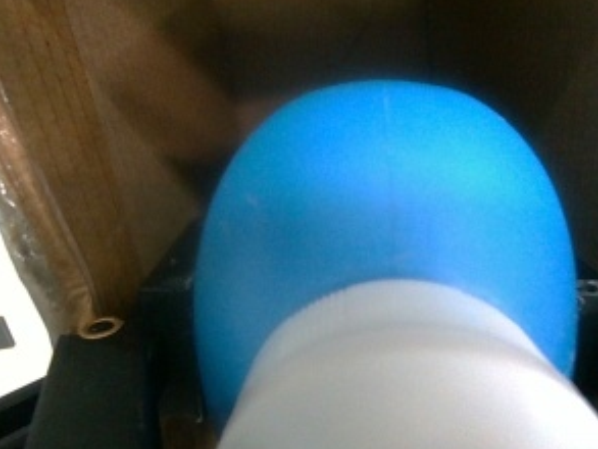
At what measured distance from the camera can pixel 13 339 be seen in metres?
0.271

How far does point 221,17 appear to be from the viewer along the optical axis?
188mm

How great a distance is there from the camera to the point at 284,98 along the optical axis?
201mm

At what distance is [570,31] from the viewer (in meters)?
0.095

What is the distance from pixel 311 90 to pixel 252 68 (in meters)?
0.028

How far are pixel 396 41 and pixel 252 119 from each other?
7.3 centimetres

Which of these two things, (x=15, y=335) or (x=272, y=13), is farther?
(x=15, y=335)

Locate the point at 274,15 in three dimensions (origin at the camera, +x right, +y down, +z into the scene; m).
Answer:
(-0.010, -0.090, 0.191)

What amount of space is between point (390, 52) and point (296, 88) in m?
0.044

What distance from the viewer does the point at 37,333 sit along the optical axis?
27.0 centimetres

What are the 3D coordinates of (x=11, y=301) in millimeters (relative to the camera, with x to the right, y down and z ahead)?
(-168, 45, 263)

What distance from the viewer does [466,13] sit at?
149mm

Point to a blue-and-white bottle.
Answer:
(392,270)

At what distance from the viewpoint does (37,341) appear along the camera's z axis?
0.892 feet

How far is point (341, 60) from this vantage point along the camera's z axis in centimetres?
19.6

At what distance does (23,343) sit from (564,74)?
305 millimetres
